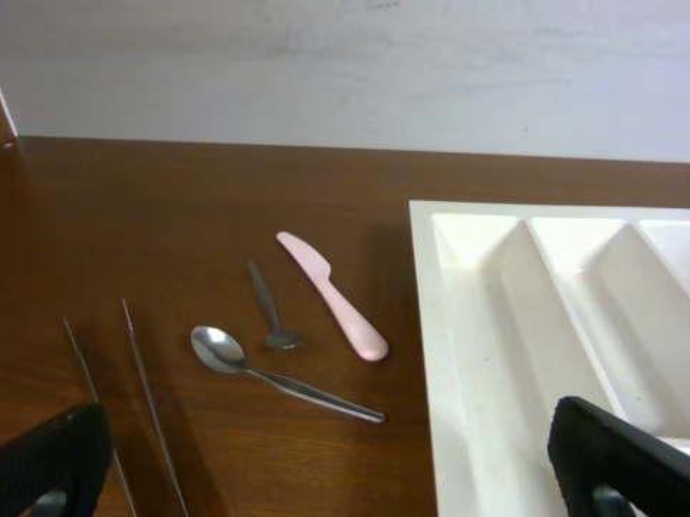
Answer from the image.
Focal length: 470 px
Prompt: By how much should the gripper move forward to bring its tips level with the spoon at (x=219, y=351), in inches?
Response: 7.7 in or so.

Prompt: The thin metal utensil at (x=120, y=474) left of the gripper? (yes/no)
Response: Yes

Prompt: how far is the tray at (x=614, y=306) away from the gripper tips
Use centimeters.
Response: Approximately 34.5 cm.

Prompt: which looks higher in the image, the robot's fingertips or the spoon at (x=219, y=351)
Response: In the image, the spoon at (x=219, y=351) appears higher than the robot's fingertips.

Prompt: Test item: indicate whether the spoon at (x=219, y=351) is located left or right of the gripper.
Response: Looks like left.

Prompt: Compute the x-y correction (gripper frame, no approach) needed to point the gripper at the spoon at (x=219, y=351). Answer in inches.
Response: It's 3.2 in left and 5.1 in down in the gripper's frame.

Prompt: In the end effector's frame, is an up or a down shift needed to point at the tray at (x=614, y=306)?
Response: In the gripper's frame, pointing straight at the tray at (x=614, y=306) requires the gripper to move down.

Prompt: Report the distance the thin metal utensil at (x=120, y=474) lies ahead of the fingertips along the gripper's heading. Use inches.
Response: Estimated 4.2 in.

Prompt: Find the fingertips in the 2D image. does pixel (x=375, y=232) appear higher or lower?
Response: Pixel (x=375, y=232) is higher in the 2D image.

